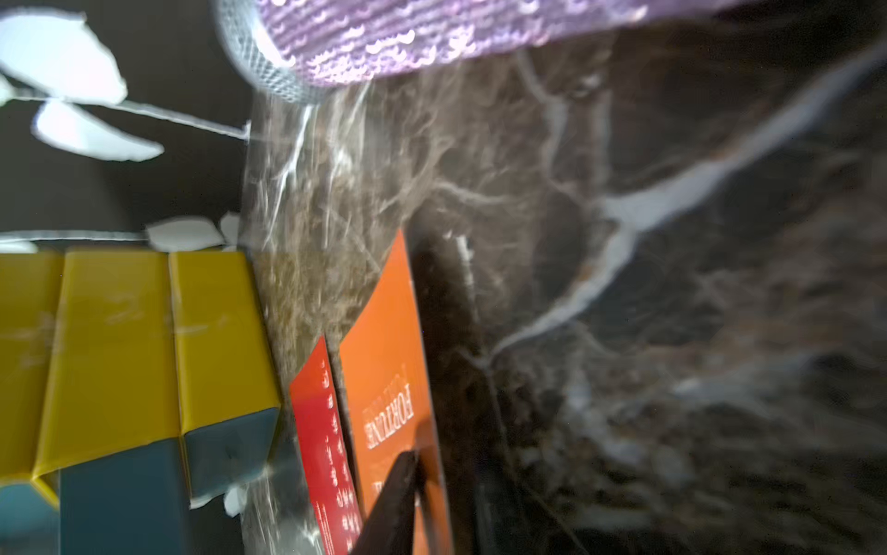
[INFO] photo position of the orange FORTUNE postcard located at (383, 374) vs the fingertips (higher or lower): higher
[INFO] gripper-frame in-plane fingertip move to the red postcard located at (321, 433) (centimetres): 8 left and 9 down
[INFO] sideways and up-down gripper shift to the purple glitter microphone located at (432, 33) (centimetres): 0 left and 10 up
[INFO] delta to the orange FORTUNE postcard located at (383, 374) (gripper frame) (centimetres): 2 left, 0 up and 3 forward
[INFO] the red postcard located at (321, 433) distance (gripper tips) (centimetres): 15
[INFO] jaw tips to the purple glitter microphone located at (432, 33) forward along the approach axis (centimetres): 3
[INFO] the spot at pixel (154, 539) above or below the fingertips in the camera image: below
